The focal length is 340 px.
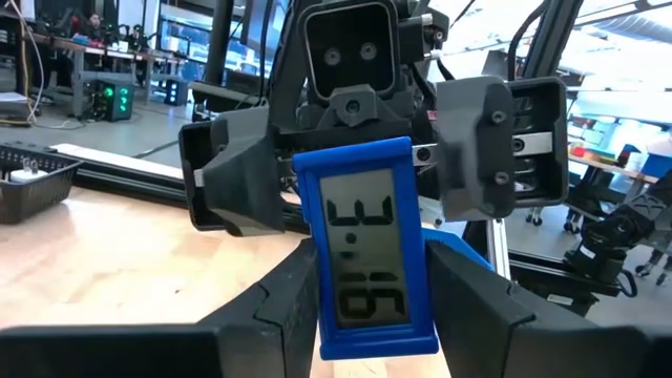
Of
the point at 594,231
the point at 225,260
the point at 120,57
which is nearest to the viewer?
the point at 225,260

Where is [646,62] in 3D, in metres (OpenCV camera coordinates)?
(3.562, -1.510, 3.903)

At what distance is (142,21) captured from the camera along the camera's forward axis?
4.32 meters

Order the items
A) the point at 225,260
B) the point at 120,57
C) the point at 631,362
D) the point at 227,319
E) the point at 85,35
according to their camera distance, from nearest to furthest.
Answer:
the point at 631,362 → the point at 227,319 → the point at 225,260 → the point at 85,35 → the point at 120,57

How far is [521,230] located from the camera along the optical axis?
3458mm

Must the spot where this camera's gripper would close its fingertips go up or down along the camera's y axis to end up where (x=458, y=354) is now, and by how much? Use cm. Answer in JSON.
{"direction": "down", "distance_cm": 2.0}

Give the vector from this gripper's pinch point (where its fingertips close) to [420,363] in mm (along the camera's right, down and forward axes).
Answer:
(65, 139, 203)

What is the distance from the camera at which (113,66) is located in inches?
162.69

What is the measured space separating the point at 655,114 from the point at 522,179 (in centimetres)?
526.3

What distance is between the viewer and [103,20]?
4.01 metres

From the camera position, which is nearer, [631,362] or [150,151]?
[631,362]

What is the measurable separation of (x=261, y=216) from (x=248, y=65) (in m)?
0.92

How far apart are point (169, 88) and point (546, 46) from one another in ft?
16.91

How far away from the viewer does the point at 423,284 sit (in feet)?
0.31

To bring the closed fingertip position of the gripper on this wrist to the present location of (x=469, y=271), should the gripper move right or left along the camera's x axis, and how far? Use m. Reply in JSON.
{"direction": "right", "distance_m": 0.021}

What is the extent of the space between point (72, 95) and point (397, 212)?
4.91 metres

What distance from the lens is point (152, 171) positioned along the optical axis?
21.97 inches

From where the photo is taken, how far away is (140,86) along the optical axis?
4.54 m

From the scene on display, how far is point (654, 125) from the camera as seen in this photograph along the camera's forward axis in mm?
3859

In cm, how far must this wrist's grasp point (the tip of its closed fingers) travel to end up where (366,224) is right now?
1.7

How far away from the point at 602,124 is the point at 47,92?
645.5 cm

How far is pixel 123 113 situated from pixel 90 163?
440.2 centimetres

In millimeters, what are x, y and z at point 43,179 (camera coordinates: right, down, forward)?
(-326, -15, 372)

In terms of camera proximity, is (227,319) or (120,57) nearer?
(227,319)

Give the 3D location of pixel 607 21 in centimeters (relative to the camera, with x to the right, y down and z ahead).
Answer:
(315.5, -201.1, 395.2)

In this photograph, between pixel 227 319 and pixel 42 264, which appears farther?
pixel 42 264

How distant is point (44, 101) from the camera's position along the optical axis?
374.2 cm
